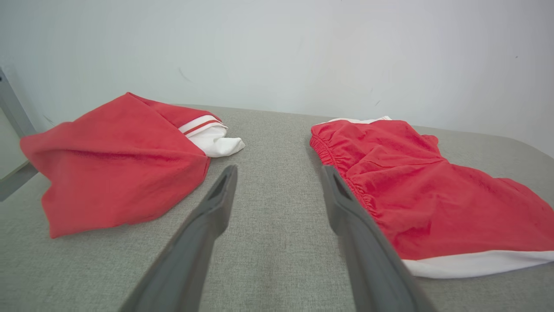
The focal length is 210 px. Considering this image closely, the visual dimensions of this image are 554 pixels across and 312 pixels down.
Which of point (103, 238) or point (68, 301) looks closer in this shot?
point (68, 301)

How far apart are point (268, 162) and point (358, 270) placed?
227 millimetres

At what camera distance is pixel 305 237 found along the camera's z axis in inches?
8.19

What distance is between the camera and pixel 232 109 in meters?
0.443

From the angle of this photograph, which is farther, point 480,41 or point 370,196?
point 480,41

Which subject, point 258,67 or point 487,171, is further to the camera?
point 258,67

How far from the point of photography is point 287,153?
30.9cm

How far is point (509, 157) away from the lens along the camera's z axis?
0.408 metres

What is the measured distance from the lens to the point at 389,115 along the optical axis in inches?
25.55

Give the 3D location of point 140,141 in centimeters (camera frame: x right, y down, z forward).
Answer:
(-13.3, -0.8, 21.0)

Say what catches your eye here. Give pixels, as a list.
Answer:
- grey post (13, 108)

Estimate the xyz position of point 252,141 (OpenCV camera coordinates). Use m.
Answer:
(-0.036, -0.013, 0.330)

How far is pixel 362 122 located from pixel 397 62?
0.253 m

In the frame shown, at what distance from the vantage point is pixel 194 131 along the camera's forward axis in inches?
10.30

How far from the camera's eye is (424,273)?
18.1cm

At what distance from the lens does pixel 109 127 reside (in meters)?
0.203

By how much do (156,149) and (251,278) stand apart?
0.148 meters

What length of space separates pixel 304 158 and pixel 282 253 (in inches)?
5.51
